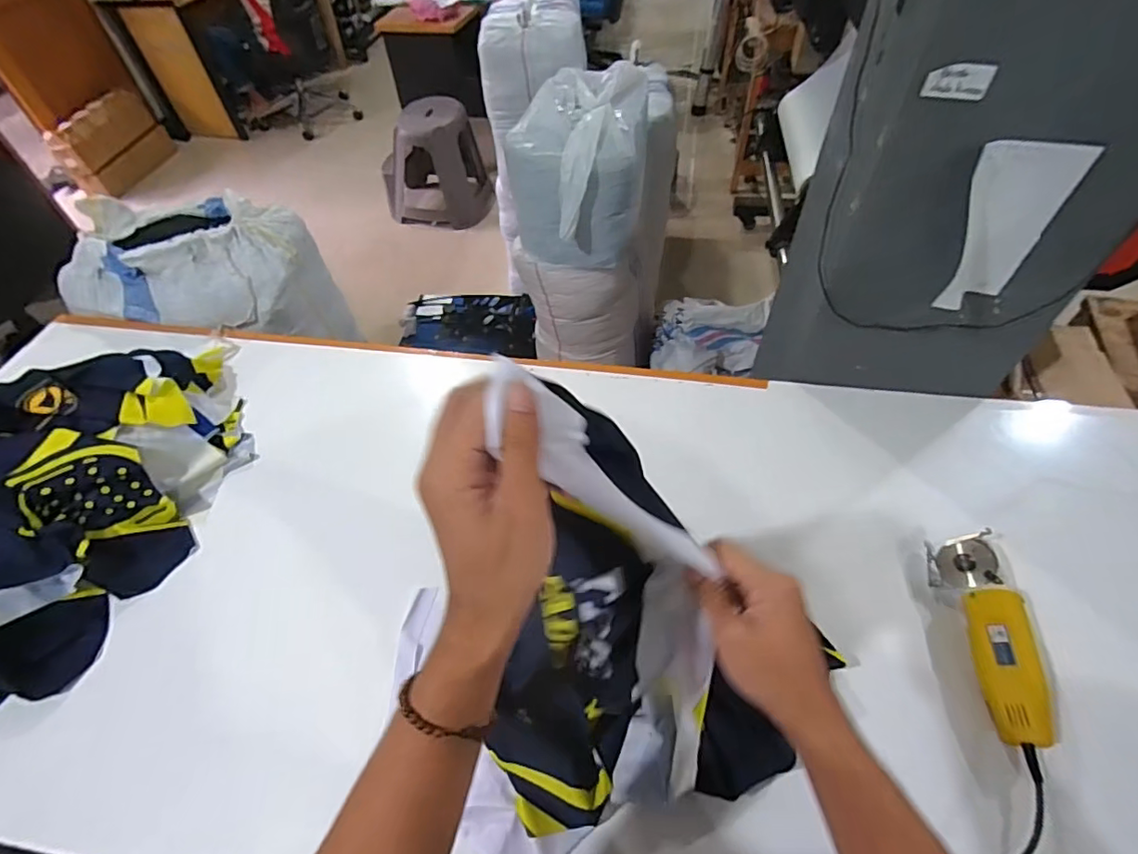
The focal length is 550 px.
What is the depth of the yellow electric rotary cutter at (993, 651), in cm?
66.0
